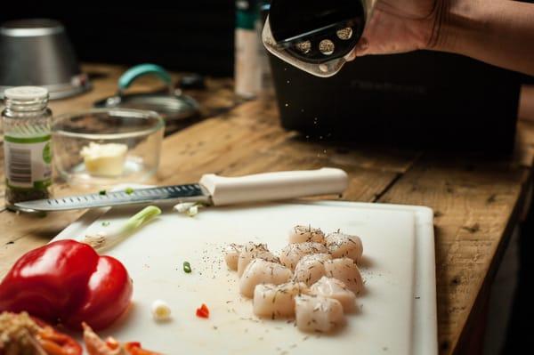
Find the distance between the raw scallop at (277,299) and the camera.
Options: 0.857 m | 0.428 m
0.857 m
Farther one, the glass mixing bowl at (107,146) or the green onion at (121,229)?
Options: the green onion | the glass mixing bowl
the glass mixing bowl
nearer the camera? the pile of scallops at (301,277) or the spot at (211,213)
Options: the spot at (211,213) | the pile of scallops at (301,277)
the pile of scallops at (301,277)
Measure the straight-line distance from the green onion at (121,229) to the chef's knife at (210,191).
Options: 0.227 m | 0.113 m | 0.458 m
0.113 m
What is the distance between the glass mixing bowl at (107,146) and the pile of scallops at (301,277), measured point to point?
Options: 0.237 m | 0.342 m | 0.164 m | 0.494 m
0.342 m
